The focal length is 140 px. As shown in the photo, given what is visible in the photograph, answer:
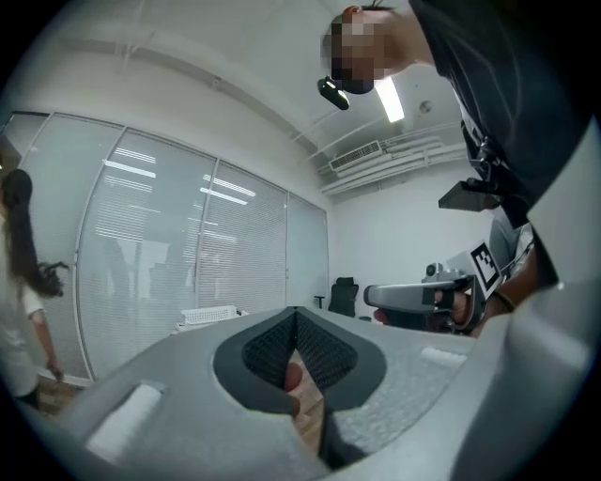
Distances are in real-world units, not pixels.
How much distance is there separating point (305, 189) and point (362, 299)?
7.507ft

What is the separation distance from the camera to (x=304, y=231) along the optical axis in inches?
91.74

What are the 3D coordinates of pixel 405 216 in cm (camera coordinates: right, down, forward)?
(189.3, -40.4, 215.1)

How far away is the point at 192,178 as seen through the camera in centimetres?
118.5

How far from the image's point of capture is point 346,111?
1.723 metres

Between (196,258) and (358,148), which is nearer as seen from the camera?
(196,258)

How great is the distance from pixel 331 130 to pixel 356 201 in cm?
148.6

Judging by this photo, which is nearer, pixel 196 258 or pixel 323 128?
pixel 196 258

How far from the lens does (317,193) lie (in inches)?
110.57

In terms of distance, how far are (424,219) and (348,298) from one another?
1.898m

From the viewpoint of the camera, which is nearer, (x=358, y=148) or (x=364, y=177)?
(x=358, y=148)

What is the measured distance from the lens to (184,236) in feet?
3.584

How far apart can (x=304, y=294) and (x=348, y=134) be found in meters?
2.527

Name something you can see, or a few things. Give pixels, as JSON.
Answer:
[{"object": "basket", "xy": [208, 318]}]

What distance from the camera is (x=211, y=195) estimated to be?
52.10 inches

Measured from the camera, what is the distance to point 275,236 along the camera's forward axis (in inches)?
74.19

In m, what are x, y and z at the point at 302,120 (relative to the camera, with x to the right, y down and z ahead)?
(0.073, -1.901, 1.880)

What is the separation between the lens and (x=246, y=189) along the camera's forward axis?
164.9cm
